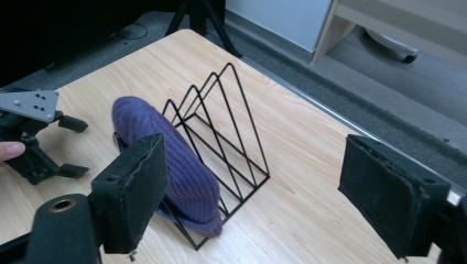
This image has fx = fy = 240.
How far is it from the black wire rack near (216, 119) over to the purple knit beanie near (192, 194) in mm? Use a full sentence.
The distance from the black wire rack near (216, 119) to the purple knit beanie near (192, 194) is 225 mm.
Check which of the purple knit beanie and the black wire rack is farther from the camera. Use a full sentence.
Comparing the black wire rack and the purple knit beanie, the more distant object is the black wire rack.
